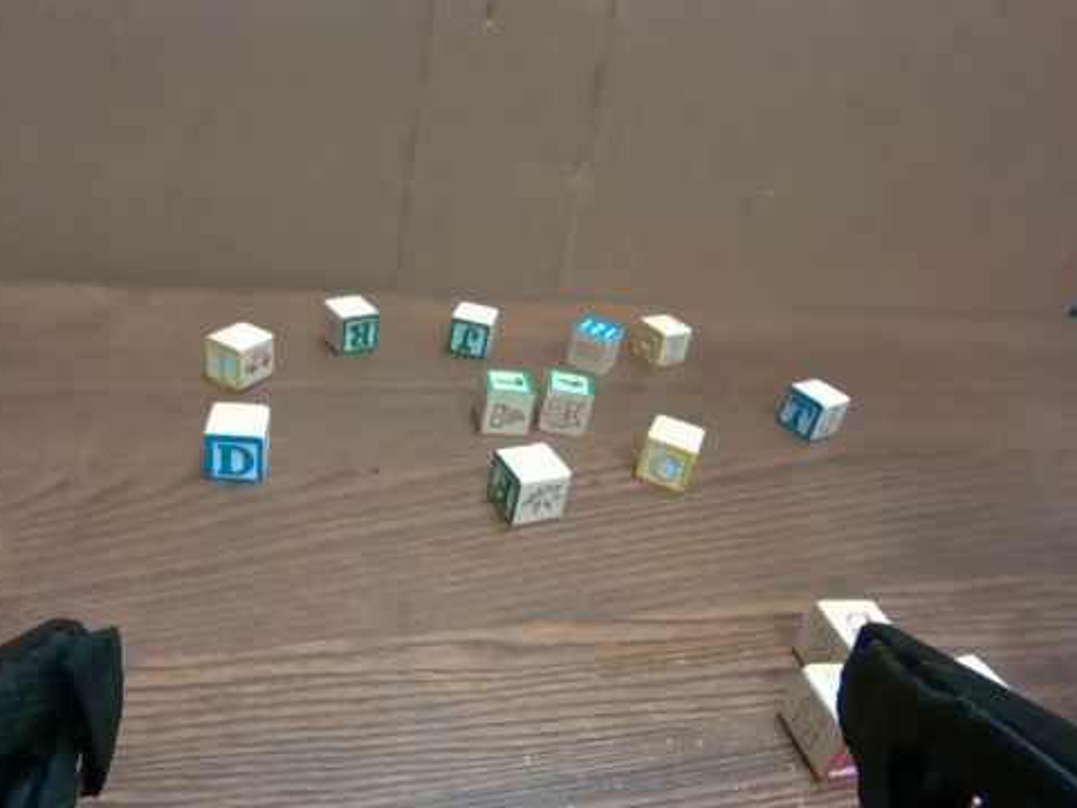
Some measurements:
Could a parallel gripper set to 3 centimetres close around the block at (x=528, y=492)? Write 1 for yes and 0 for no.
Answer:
0
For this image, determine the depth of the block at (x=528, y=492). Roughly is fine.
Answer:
37 centimetres
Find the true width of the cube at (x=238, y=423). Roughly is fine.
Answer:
3 centimetres
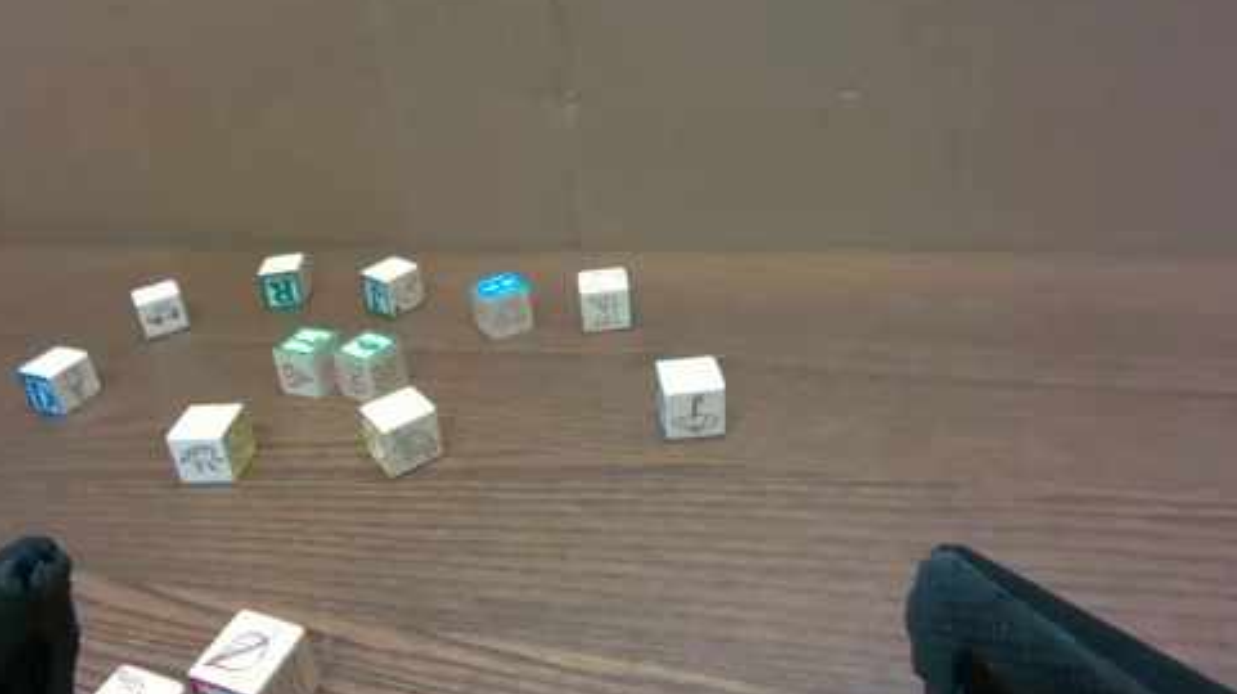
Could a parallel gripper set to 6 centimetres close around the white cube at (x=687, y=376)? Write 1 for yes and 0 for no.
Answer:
1
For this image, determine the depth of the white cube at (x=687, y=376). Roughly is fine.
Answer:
42 centimetres
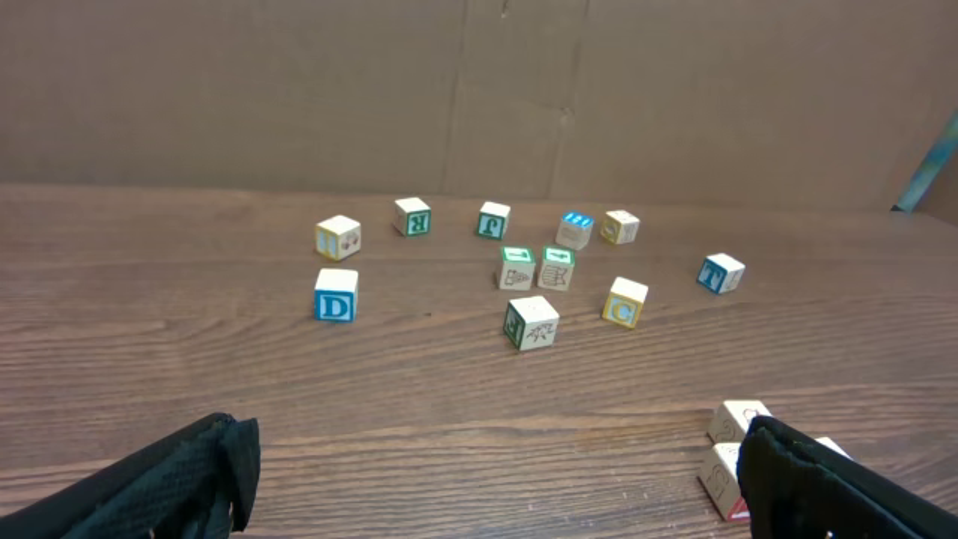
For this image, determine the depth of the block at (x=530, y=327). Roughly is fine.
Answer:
37 centimetres
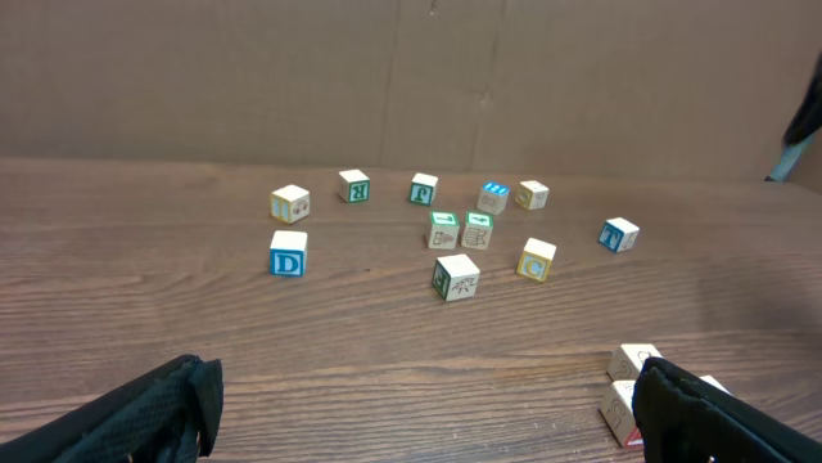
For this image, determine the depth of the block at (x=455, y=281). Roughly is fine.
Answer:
37 centimetres
